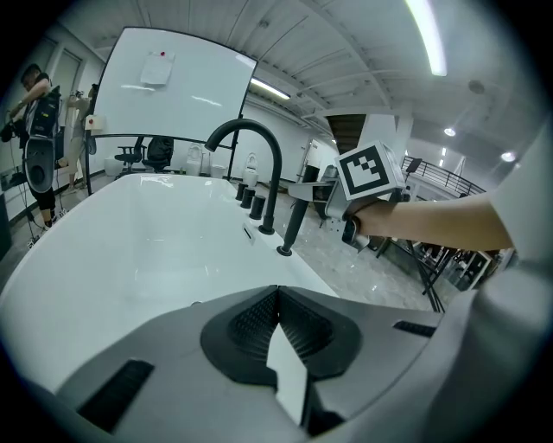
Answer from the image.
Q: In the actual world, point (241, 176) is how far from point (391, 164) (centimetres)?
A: 458.4 centimetres or so.
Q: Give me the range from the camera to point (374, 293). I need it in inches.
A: That's 42.4 inches.
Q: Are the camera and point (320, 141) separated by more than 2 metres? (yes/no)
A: yes
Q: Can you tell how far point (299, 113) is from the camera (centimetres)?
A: Point (299, 113) sits about 367.5 centimetres away.
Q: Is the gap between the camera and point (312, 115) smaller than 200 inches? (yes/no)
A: yes
